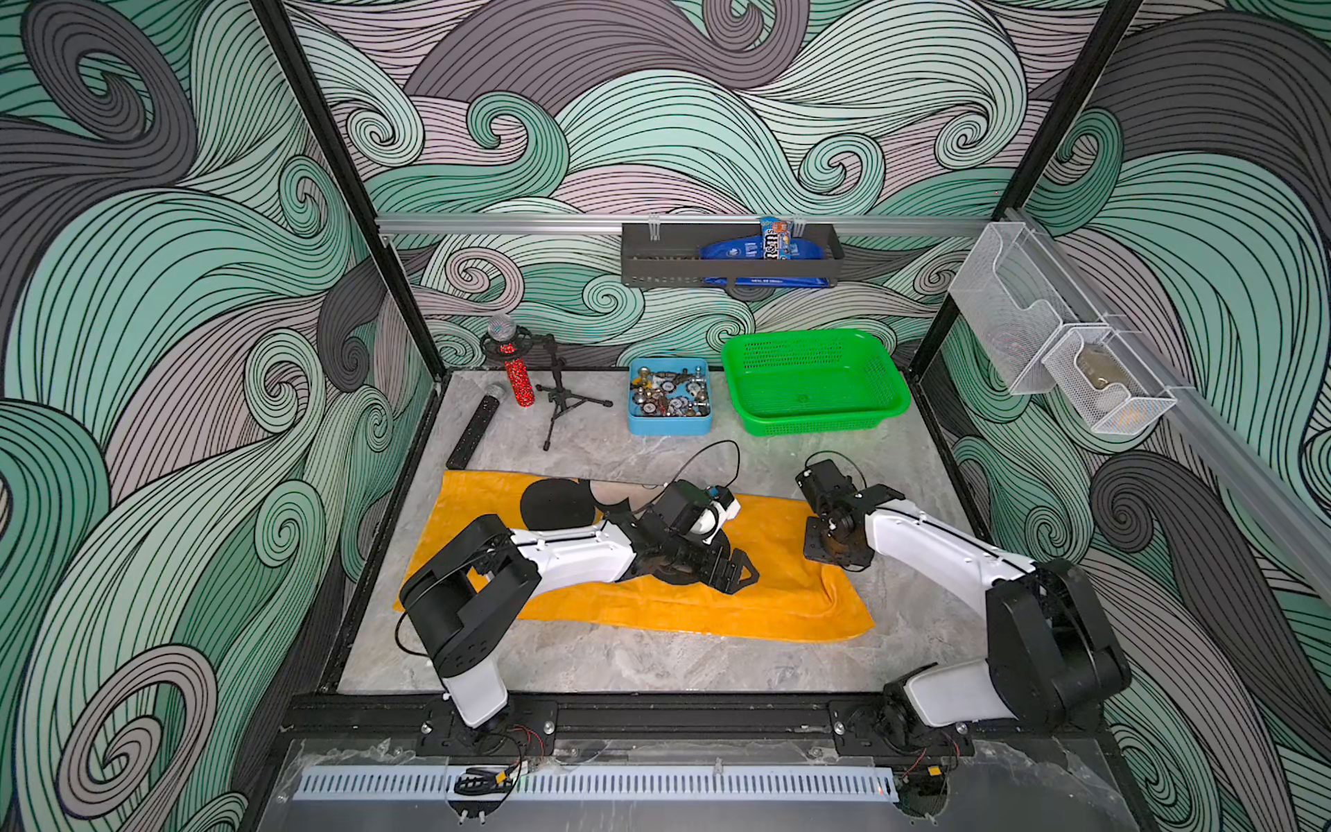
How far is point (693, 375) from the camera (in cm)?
120.9
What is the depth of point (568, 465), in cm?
106.2
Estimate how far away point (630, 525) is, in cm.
68.1
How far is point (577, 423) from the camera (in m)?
1.135
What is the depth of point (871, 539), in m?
0.619
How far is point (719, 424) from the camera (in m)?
1.133
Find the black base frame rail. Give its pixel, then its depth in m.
(855, 720), 0.736 m
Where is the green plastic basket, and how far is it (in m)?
(843, 382), 1.205 m
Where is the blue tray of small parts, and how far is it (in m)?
(672, 396), 1.174 m
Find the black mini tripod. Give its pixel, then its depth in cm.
(561, 399), 109.3 cm
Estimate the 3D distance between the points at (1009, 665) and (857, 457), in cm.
64.5
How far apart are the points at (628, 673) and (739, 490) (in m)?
0.403
